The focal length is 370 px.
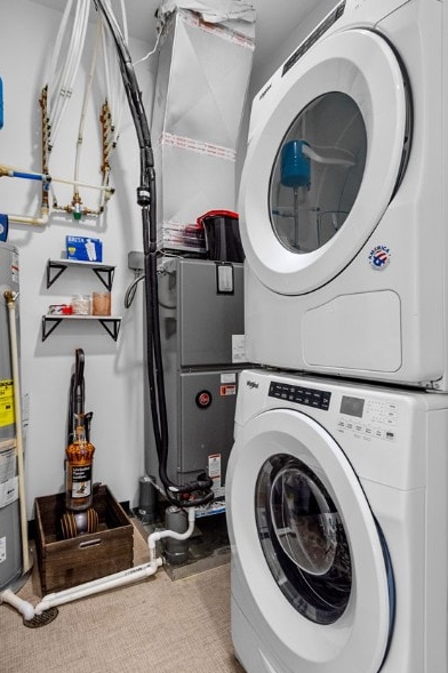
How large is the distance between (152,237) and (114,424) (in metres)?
1.08

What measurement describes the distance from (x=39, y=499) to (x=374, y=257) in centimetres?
193

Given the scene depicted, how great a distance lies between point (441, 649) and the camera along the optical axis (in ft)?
2.17

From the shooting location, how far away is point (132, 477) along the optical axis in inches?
85.1

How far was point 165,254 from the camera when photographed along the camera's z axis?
2007 mm

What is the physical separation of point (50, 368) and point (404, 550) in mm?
1827

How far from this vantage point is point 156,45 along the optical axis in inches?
88.8

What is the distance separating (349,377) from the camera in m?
0.87

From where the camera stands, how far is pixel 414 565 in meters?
0.64

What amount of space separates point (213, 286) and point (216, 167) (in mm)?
809

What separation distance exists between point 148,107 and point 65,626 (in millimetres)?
2692

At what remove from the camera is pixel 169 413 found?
182 cm

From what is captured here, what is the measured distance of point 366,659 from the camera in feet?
2.18

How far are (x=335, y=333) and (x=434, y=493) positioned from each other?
1.16ft

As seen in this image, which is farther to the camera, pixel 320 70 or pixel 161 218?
pixel 161 218

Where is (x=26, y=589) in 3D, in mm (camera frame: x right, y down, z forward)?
(-849, 1086, 1528)

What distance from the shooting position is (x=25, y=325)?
1908mm

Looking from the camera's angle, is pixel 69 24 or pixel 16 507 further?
pixel 69 24

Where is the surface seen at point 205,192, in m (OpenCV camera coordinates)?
(-0.11, -0.81, 2.14)

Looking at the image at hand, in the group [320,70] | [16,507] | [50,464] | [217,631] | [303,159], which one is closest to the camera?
[320,70]

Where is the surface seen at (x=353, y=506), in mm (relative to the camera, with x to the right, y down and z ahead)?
(239, 316, 694)

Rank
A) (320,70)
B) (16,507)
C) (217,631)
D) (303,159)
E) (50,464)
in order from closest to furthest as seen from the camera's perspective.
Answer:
(320,70)
(303,159)
(217,631)
(16,507)
(50,464)

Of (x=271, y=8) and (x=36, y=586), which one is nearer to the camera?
(x=36, y=586)
